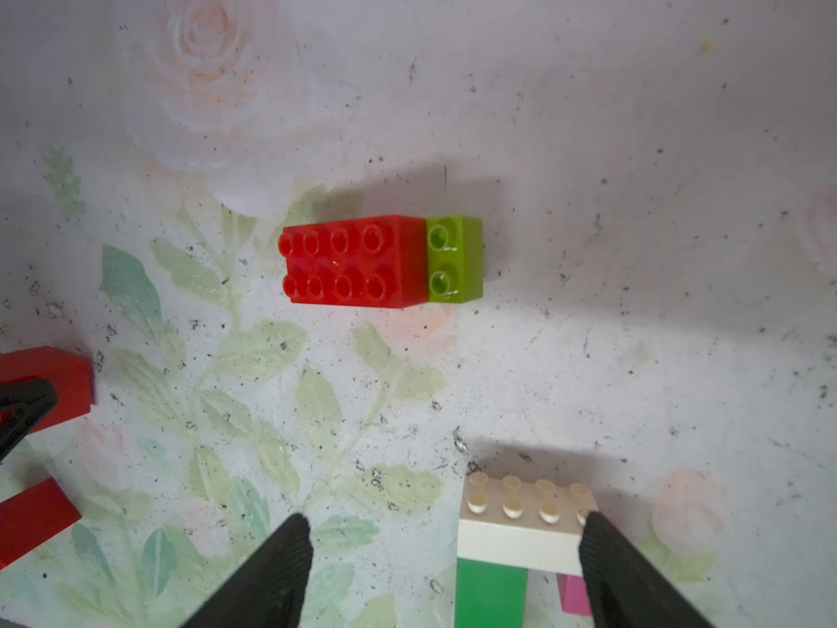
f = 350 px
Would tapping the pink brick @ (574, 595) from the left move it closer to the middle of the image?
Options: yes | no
no
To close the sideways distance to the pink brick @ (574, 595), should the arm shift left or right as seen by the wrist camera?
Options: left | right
right
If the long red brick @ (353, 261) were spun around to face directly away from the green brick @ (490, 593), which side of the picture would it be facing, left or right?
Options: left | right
left
